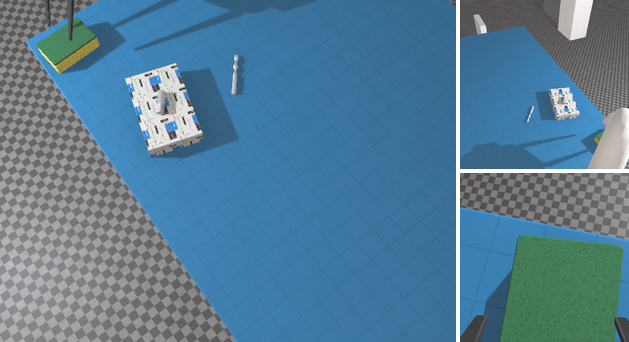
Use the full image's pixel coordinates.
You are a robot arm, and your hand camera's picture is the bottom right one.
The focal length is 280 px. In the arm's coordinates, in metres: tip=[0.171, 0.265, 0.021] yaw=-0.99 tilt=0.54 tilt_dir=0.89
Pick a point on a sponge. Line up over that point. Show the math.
Sponge: at (561, 300)
Where the gripper would land: (559, 317)
Offset right in the picture ≈ 0.002 m
Offset up in the picture ≈ 0.011 m
Picture right, in the arm's axes = (cos(yaw), sin(yaw)) = (cos(-0.99), sin(-0.99)) = (0.549, -0.836)
Picture up, in the arm's axes = (-sin(yaw), cos(yaw)) = (0.836, 0.549)
Move = offset right × picture right + offset up × picture up = 0.002 × (0.549, -0.836) + 0.011 × (0.836, 0.549) = (0.010, 0.004) m
Target = tip + move = (0.171, 0.265) + (0.010, 0.004) = (0.181, 0.269) m
Length of the move = √(0.010² + 0.004²) = 0.011 m
Already lined up (within 0.02 m)? 0.011 < 0.02, so yes
